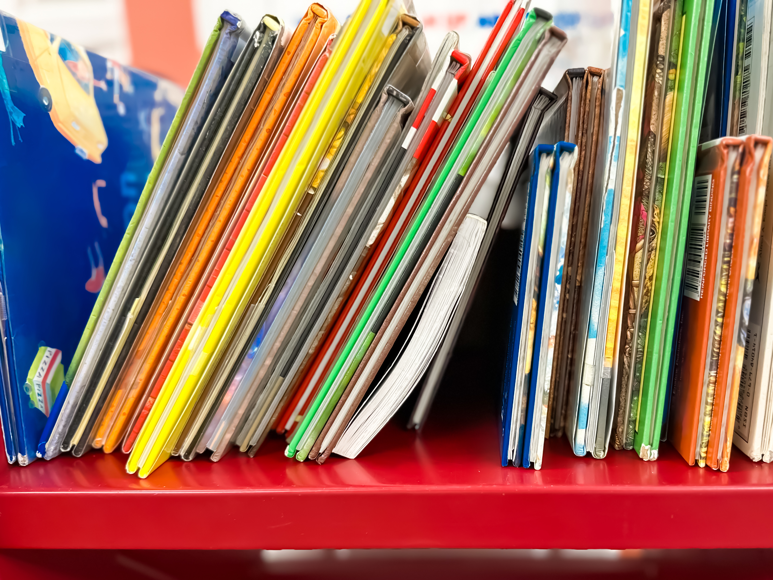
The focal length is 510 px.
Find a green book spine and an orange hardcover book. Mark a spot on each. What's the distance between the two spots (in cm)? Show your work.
Green book spine: at (408, 236), depth ≈ 28.3 cm
Orange hardcover book: at (233, 195), depth ≈ 29.6 cm
Offset across the image ≈ 10.4 cm
Depth offset = 29.6 - 28.3 = 1.3 cm
Total distance = sqrt(offset across the image^2 + depth offset^2) = sqrt(10.4^2 + 1.3^2) = 10.5 cm
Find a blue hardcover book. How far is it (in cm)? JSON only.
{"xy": [550, 297], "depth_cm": 27.0}
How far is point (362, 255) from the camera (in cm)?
29.0
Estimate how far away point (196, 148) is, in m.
0.292
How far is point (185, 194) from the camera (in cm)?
30.0
